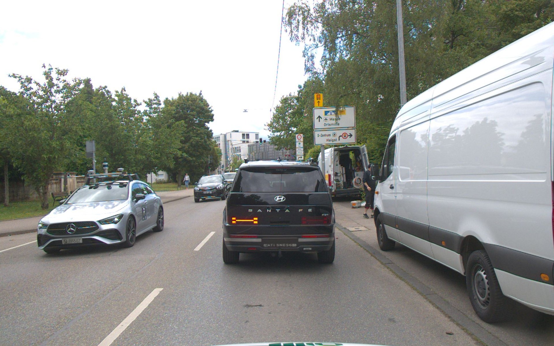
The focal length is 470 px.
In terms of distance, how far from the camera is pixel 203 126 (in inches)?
2351

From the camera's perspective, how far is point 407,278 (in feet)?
22.2

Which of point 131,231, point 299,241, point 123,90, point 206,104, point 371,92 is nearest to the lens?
point 299,241

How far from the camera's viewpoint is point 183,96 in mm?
59348

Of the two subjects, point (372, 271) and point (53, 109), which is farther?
point (53, 109)

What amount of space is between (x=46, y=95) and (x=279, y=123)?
42034 millimetres

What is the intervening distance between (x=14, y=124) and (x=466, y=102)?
20.3 m

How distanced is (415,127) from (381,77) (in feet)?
40.5

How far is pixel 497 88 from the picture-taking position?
177 inches

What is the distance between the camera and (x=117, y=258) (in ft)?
28.8

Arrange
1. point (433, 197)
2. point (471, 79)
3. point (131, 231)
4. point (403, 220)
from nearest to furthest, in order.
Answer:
1. point (471, 79)
2. point (433, 197)
3. point (403, 220)
4. point (131, 231)

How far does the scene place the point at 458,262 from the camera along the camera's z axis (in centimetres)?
549

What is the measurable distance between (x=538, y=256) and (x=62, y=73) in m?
21.0

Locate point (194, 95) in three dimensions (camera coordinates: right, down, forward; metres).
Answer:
(-11.36, -9.38, 61.18)

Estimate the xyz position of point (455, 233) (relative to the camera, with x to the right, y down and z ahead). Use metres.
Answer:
(2.03, 0.70, 5.45)

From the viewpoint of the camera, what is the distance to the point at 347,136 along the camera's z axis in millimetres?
22218

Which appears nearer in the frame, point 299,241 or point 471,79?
point 471,79

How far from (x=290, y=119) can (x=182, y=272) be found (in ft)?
201

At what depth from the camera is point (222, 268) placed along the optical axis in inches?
289

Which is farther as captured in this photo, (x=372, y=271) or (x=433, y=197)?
(x=372, y=271)

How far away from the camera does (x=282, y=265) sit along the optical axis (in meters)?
7.59

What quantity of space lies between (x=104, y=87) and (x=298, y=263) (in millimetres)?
25524

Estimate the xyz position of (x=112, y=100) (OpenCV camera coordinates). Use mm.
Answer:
(-10922, -4286, 30161)
